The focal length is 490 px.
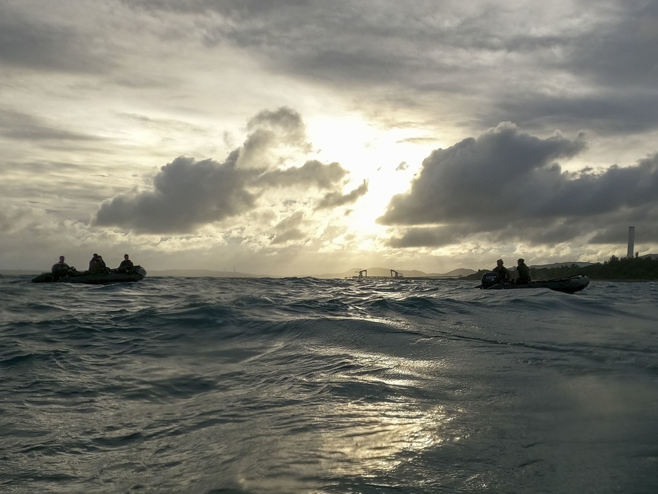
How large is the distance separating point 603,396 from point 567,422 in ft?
5.09

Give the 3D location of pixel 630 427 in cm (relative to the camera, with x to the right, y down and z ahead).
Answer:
(371, 222, 598)

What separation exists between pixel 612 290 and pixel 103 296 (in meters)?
38.7

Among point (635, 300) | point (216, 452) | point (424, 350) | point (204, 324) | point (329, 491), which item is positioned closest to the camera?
point (329, 491)

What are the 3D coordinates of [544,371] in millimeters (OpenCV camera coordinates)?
(3992, 2310, 9000)

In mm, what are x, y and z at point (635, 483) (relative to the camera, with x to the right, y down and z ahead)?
(2805, 2166, 4449)

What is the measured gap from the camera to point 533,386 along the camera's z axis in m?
8.02

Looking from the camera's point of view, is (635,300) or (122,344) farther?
(635,300)

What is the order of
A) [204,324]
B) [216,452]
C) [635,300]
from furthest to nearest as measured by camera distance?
1. [635,300]
2. [204,324]
3. [216,452]

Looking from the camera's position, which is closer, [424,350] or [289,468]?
[289,468]

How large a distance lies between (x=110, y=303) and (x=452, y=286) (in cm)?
4761

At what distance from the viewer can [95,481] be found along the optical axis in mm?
4984

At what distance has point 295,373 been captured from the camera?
373 inches

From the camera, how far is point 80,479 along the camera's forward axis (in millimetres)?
5020

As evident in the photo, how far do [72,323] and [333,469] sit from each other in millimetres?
13566

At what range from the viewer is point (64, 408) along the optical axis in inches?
296

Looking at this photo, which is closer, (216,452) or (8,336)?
(216,452)

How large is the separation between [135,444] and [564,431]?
208 inches

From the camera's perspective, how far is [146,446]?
19.4 feet

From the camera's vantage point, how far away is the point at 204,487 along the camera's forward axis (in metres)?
4.66

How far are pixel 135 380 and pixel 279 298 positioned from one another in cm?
1861

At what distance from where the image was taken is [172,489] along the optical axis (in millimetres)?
4707

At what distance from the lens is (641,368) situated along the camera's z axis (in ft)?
29.8
